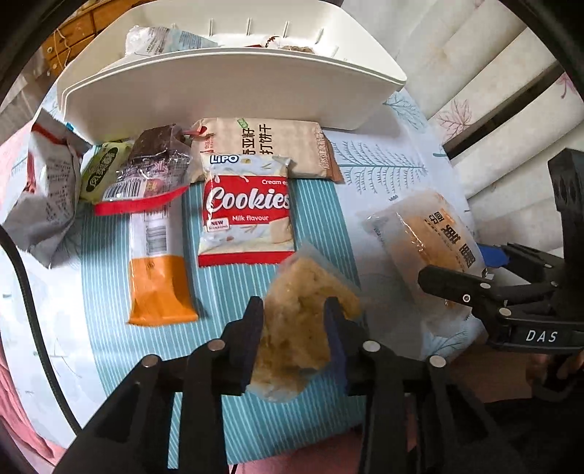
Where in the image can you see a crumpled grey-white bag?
[47,190]

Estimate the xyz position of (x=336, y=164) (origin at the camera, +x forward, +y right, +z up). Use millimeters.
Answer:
(195, 42, 77)

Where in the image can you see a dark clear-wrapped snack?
(153, 160)

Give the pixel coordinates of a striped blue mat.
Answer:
[95,255]

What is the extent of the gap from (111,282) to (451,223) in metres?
0.27

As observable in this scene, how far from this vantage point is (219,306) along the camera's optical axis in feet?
0.49

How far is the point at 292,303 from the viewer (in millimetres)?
133

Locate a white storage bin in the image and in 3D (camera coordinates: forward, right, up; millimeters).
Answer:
[226, 80], at (126, -47, 122)

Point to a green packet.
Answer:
(102, 171)

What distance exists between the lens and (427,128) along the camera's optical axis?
26.9 cm

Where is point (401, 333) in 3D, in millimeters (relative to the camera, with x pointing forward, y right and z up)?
(180, 102, -79)

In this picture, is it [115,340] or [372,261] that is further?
[372,261]

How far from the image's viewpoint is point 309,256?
174 mm

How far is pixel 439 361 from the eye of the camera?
0.06 m

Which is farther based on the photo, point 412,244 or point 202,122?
point 202,122

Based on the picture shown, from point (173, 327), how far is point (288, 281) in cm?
9.0

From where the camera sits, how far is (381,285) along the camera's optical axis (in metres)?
0.18

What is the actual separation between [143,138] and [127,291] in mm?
122

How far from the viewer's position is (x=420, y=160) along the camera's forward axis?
241mm

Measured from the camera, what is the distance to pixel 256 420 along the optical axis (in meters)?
0.14

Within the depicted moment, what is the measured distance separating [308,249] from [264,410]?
133mm

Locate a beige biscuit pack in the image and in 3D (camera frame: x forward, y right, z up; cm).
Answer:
[263, 142], at (17.2, -2.3, 8.7)

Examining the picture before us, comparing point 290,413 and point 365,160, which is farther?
point 365,160
